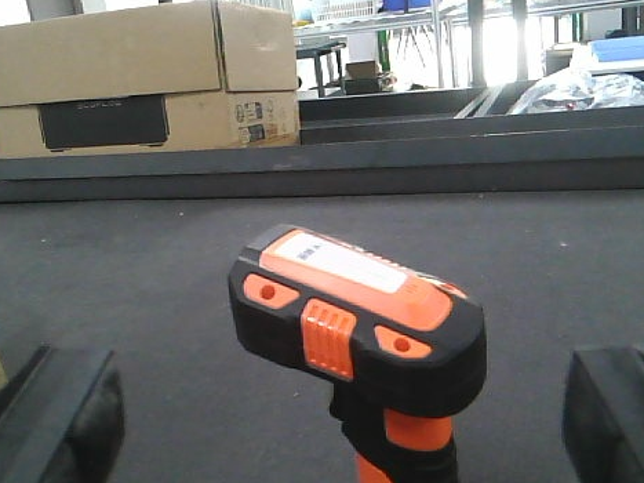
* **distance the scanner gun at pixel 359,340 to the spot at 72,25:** 0.977 m
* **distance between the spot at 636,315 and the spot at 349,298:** 0.382 m
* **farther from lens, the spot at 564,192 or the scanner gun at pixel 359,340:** the spot at 564,192
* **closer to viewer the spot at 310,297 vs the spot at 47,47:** the spot at 310,297
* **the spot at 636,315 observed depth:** 0.565 m
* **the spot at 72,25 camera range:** 1.071 m
